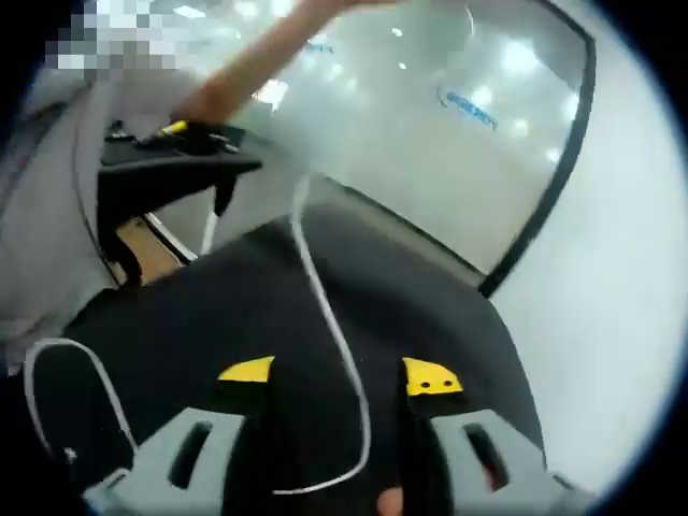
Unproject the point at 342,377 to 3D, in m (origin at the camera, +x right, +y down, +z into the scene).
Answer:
(0.001, 0.116, 0.197)

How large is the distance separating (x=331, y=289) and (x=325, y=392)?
0.516ft

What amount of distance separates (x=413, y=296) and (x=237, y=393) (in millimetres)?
392

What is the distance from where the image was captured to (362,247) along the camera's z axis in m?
0.499

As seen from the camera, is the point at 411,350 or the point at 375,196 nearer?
the point at 411,350

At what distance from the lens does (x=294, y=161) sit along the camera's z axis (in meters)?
0.779

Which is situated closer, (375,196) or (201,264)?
(201,264)

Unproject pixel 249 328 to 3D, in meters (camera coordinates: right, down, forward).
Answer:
(-0.087, 0.067, 0.196)

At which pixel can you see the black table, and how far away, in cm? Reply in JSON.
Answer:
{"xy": [430, 312], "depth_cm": 39.2}

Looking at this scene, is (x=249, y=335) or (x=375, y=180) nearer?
(x=249, y=335)

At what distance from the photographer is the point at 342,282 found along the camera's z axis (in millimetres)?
342

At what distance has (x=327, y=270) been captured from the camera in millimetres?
350

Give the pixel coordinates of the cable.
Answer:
[331,323]

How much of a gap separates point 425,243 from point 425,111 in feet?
1.507

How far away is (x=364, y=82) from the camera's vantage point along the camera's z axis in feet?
2.013

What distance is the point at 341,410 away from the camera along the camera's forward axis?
0.165 m

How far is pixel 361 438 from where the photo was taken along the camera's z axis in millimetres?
147

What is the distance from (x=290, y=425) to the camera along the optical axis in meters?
0.135

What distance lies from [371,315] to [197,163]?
583mm
